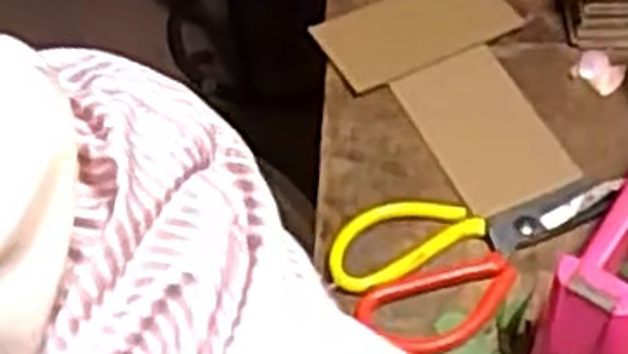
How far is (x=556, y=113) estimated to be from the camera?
821 mm

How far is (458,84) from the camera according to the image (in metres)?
0.829

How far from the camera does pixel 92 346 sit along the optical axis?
0.302 metres

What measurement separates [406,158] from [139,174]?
48.8 centimetres

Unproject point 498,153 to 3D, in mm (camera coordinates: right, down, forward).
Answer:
(124, -16, 781)

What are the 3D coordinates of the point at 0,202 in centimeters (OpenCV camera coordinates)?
(-7.6, 0.6, 28.3)

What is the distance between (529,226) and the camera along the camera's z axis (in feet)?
2.409

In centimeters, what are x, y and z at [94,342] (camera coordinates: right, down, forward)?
(-5.7, 4.3, 30.2)

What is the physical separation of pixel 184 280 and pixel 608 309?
1.123 feet

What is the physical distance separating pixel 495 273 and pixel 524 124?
128 millimetres

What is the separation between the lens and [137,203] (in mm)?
306

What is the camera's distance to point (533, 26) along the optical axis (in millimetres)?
850

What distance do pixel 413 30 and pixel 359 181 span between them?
0.140m

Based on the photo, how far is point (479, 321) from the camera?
0.708 m

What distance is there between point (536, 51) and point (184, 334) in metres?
0.577

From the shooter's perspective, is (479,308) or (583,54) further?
(583,54)

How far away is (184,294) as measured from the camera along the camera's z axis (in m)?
0.312

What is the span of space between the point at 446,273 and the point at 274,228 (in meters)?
0.403

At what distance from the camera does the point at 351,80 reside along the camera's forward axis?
82.5 centimetres

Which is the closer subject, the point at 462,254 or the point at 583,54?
the point at 462,254
